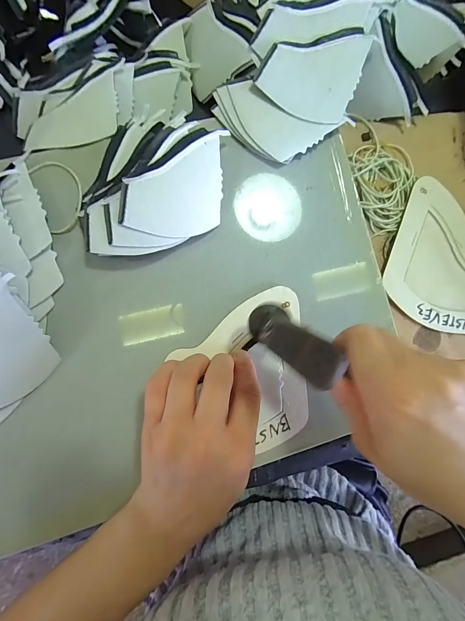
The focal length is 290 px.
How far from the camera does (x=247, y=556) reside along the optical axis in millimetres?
235

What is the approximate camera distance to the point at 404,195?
0.282m

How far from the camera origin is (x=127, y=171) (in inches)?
8.42

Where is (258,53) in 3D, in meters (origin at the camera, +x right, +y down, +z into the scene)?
(0.021, -0.207, 0.235)

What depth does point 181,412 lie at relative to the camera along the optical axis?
18.0 cm

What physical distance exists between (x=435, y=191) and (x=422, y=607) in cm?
31.3

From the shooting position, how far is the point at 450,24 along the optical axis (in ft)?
0.795

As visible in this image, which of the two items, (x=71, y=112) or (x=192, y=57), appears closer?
(x=71, y=112)

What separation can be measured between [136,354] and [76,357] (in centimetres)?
4.5

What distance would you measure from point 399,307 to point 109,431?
0.277 metres

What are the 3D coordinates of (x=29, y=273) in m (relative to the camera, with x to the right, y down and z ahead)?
(-0.148, -0.027, 0.213)

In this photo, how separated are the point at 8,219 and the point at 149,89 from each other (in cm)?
16.8

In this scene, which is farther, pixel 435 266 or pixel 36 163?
pixel 435 266

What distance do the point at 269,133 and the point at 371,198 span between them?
0.113 m

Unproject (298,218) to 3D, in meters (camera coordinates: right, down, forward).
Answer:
(0.057, -0.079, 0.252)

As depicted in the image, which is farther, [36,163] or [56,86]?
[56,86]

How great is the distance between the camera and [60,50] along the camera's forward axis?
0.822 feet

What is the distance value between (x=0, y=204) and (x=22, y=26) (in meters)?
0.168

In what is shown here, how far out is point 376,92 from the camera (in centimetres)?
26.9

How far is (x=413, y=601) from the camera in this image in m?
0.156

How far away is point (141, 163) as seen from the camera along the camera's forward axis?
0.213m
